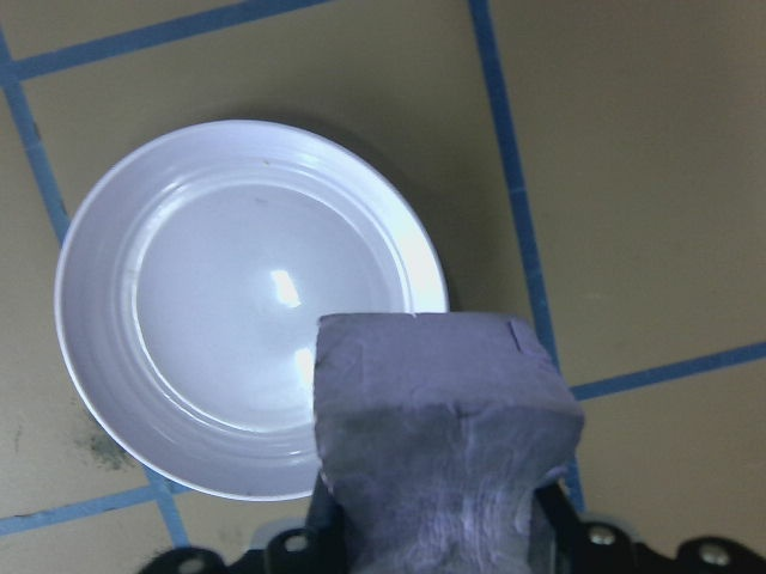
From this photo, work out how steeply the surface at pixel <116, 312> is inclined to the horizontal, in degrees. 25°
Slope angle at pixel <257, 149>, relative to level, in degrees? 36°
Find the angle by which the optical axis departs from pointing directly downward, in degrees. 12°
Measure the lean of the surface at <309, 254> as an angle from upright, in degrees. 88°
